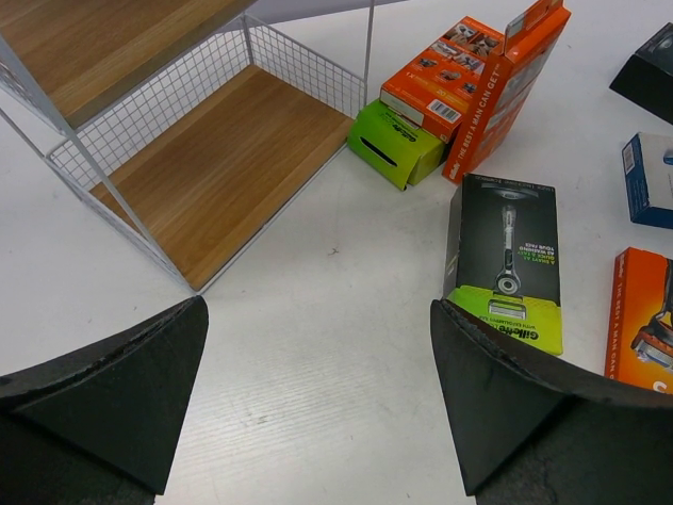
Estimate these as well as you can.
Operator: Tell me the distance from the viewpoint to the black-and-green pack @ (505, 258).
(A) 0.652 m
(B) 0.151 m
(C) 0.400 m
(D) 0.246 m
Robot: C
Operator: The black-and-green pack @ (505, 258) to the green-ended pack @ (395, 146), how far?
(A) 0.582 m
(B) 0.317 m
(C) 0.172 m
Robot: C
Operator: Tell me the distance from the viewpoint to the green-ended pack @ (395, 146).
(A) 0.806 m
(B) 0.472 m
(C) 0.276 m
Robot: B
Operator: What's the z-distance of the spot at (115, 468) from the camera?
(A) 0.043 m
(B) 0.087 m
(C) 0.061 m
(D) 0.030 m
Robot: B
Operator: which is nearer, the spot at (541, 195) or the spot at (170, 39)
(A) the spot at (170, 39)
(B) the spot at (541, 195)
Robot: A
